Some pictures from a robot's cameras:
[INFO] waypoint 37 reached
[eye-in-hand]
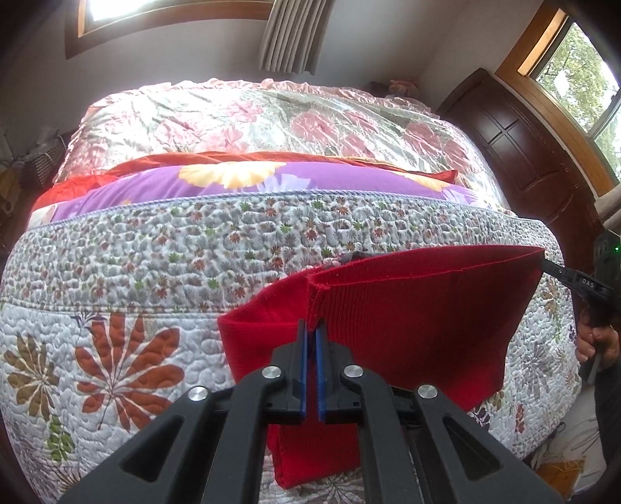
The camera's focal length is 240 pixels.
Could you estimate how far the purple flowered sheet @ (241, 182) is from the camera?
32.7 cm.
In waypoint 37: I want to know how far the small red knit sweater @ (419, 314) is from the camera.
13.9 cm.
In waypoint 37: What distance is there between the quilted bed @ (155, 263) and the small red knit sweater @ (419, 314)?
29.1 cm.
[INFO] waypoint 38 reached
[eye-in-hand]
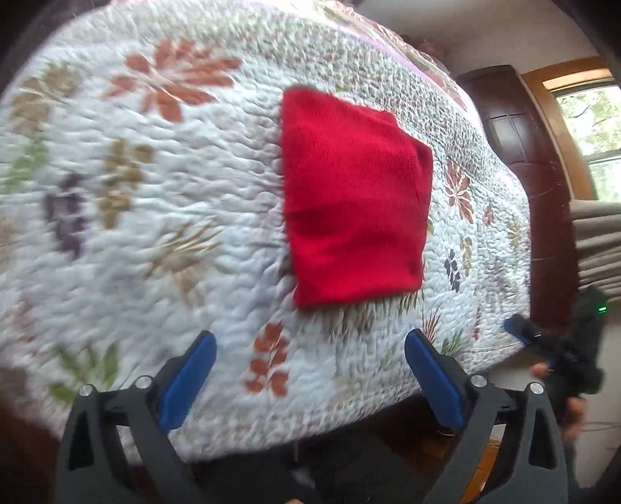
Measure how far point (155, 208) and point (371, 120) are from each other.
29.5 cm.
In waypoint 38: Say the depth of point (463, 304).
44.7 cm.
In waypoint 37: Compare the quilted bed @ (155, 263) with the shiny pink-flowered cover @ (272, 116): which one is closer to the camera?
The quilted bed.
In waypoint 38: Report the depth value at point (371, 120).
28.4 cm.
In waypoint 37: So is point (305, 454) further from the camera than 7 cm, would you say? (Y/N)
Y.
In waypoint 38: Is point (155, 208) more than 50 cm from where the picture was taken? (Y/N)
N.
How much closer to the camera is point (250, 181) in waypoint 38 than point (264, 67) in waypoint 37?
84.2 cm.
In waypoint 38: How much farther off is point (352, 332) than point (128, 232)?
12.4 cm.
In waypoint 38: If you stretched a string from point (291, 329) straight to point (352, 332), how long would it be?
8.8 cm.
